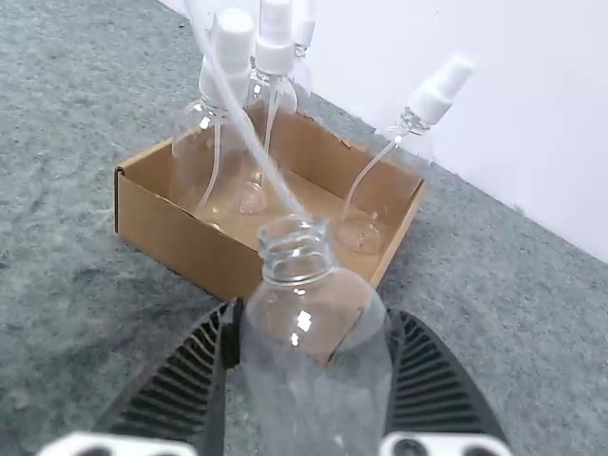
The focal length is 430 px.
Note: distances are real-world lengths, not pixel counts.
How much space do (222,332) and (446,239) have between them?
283 millimetres

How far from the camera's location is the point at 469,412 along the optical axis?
0.083 meters

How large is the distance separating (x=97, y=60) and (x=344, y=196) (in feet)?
0.894

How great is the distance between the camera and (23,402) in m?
0.183

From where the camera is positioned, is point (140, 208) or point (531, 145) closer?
point (140, 208)

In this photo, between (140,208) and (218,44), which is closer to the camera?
(218,44)

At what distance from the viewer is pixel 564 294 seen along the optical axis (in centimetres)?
35.3

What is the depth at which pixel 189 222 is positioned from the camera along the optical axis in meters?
0.225

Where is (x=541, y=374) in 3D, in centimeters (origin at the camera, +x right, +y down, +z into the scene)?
(15.0, 9.6, 28.2)

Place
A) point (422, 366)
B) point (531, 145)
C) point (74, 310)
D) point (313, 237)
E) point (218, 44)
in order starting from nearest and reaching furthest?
point (422, 366)
point (313, 237)
point (218, 44)
point (74, 310)
point (531, 145)

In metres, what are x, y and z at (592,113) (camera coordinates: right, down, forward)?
(0.238, -0.098, 0.366)

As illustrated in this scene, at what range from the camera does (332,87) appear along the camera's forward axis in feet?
1.606

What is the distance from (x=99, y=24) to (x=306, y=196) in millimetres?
323

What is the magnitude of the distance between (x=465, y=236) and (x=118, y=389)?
292 mm

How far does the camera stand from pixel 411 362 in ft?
0.327

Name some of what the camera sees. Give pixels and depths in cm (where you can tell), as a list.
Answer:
- clear plastic bottle (313, 352)
- brown cardboard box (181, 238): 23.6 cm

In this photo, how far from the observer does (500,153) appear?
0.421 meters

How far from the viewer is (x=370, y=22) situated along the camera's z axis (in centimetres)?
43.4
